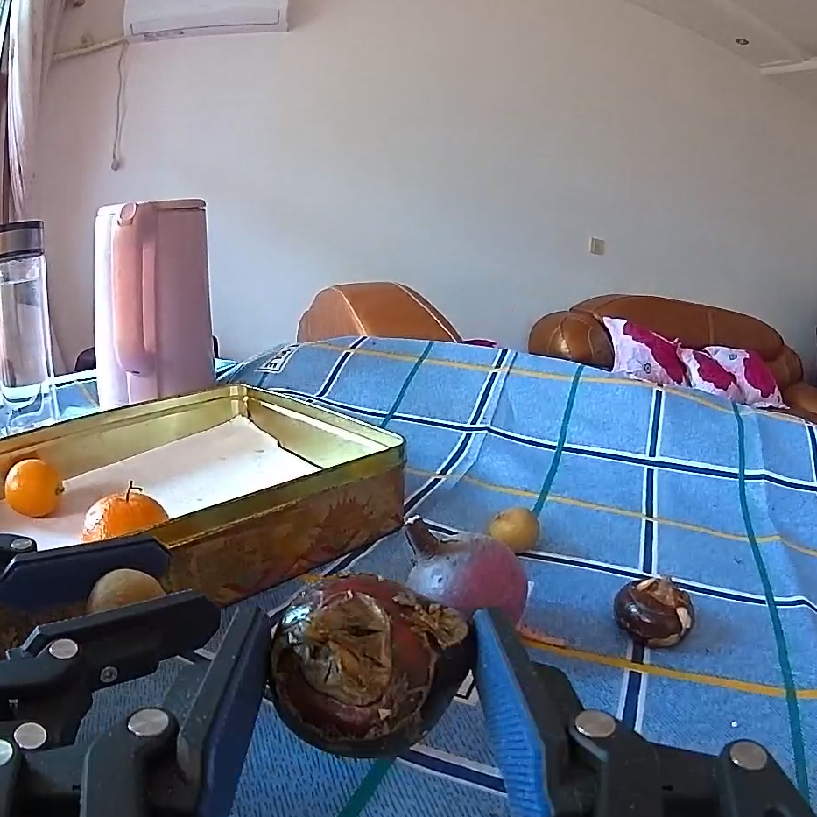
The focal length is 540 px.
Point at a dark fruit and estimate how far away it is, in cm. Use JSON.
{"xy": [368, 662], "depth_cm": 10.2}
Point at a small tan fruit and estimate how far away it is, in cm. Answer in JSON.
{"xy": [120, 587], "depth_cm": 13.8}
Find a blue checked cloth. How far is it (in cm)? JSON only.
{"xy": [757, 496], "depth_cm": 33.0}
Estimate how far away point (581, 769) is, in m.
0.068
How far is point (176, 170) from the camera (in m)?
2.126
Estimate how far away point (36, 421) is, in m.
0.440
